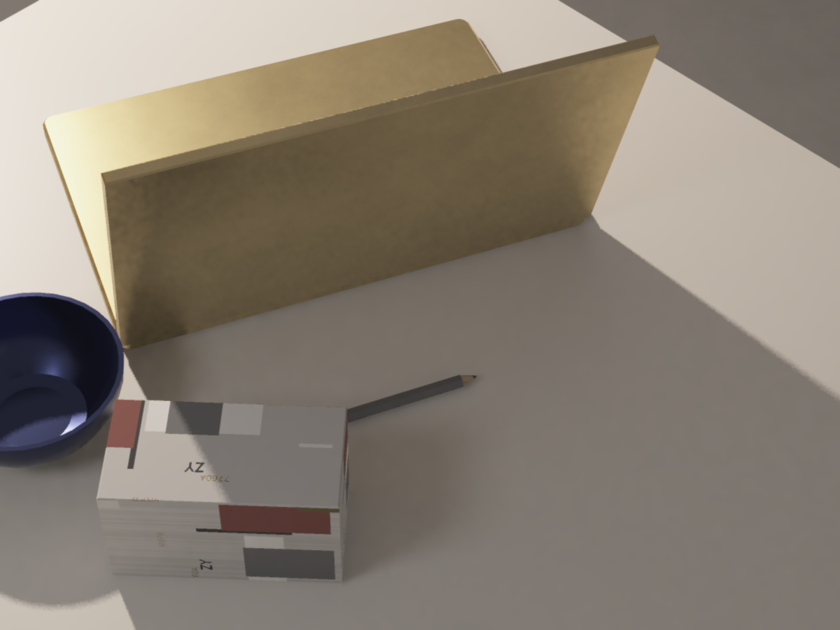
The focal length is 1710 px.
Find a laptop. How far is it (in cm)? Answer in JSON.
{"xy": [334, 171], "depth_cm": 95.4}
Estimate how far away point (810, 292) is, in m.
1.103
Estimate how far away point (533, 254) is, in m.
1.121
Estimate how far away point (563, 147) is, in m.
1.028
